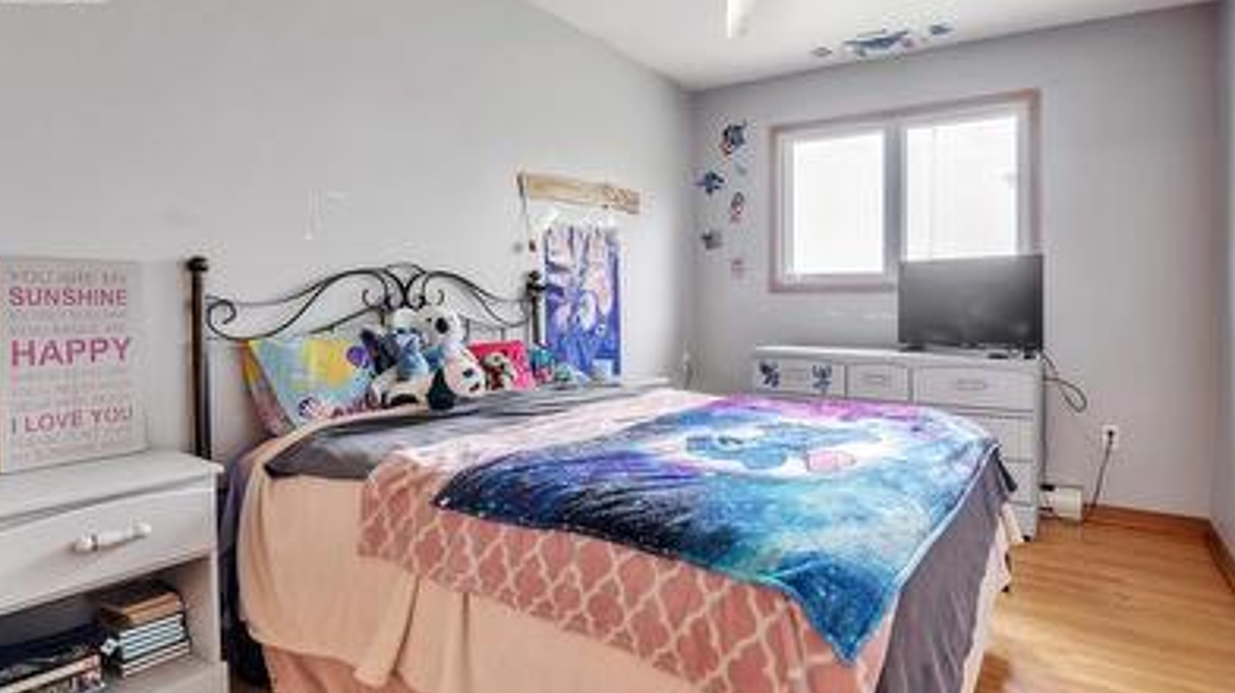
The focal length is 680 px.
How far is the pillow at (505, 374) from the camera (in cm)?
275.4
